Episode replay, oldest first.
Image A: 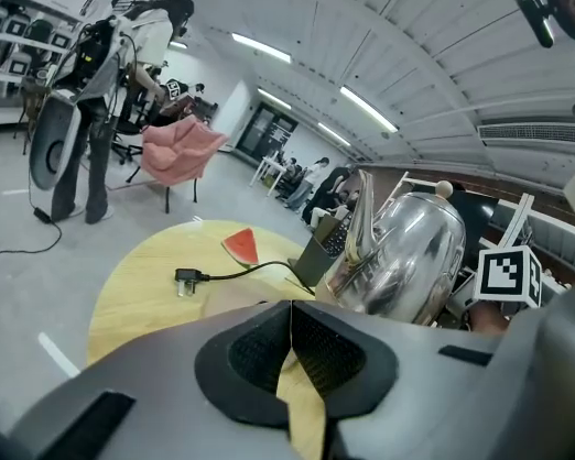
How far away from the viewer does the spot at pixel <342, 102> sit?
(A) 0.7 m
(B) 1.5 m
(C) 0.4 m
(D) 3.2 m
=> (D)
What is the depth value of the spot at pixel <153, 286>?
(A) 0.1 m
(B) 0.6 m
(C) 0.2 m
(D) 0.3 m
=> (C)
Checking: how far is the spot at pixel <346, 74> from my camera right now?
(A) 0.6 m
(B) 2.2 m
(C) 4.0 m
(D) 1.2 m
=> (B)
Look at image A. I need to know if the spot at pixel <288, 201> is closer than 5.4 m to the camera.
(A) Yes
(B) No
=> (A)
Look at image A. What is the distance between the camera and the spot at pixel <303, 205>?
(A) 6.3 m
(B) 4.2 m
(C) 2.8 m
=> (B)
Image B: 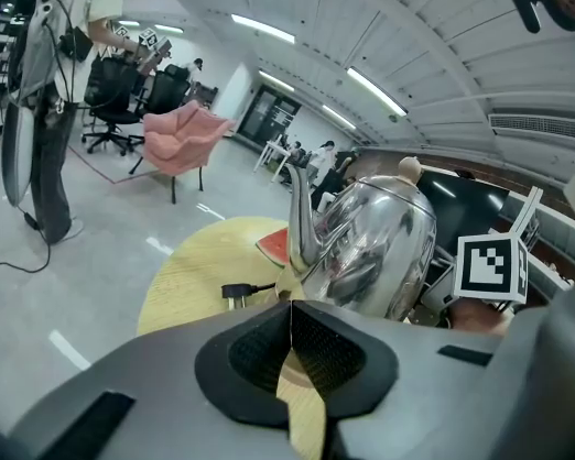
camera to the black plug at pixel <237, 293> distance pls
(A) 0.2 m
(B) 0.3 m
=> (A)
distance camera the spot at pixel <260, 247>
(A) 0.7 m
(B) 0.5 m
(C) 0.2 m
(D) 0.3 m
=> (D)
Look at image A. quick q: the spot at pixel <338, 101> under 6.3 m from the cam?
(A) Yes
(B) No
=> (A)
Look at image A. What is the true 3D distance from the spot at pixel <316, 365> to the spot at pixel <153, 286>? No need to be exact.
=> 0.2 m
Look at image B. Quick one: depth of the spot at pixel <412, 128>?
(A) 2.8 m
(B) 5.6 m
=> (A)
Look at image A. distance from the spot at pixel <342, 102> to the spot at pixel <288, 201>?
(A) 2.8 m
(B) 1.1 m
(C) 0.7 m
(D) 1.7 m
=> (A)
